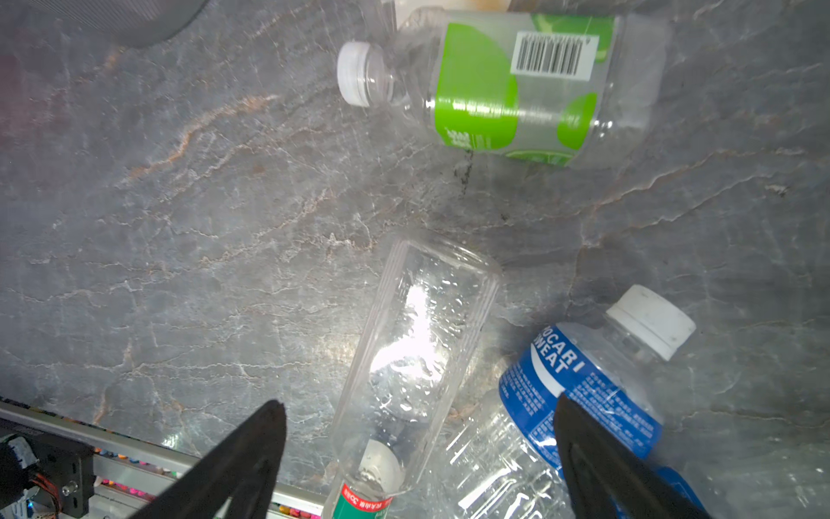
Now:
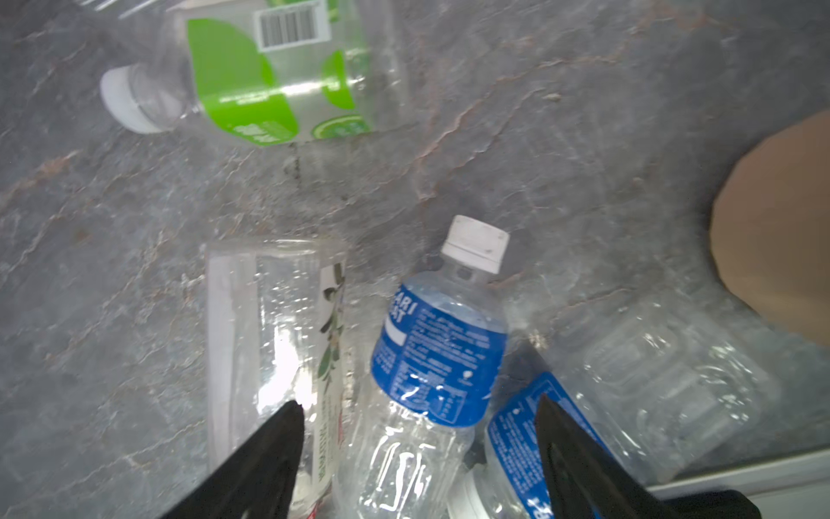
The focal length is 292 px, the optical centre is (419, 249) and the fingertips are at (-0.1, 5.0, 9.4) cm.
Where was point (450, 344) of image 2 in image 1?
[610, 418]
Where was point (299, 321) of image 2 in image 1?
[449, 329]
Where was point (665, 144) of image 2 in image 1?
out of view
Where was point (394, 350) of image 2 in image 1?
[545, 396]
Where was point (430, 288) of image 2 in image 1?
[597, 350]
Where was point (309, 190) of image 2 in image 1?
[472, 198]
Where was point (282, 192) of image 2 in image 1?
[445, 191]
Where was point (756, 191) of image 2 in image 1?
out of view
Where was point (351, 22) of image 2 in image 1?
[616, 69]
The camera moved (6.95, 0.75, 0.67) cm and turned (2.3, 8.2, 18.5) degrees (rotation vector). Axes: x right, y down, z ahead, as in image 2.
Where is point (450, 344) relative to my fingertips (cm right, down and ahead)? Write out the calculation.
Match in image 1: (610, 418)
Lens distortion: small
Without the rotation = (610, 418) rotated by (-2.3, -8.2, -18.5) degrees = (599, 359)
Shift in x = 599 - 450 = 149 px
Pixels from centre = 599 - 419 = 180 px
Depth = (focal length × move right - pixels from centre × move ahead) / shift = (292 × 6.95 - 180 × 0.67) / 149 = (2029.4 - 120.6) / 149 = 1908.8 / 149 = 12.8 cm
Right of the camera ≈ 1.4 cm
Down from the camera ≈ 3.9 cm
Offset = (right, down, depth) - fingertips = (1.4, 3.9, 12.8) - (-0.1, 5.0, 9.4) = (1.5, -1.1, 3.4) cm
Between the fingers? no
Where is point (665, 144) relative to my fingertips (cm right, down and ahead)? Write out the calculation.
Match in image 1: out of view, so can't triangulate
Estimated depth ≈ 17.3 cm
Right of the camera ≈ 14.6 cm
Down from the camera ≈ -5.9 cm
Offset = (right, down, depth) - fingertips = (14.6, -5.9, 17.3) - (-0.1, 5.0, 9.4) = (14.7, -10.9, 7.9) cm
Between the fingers? no
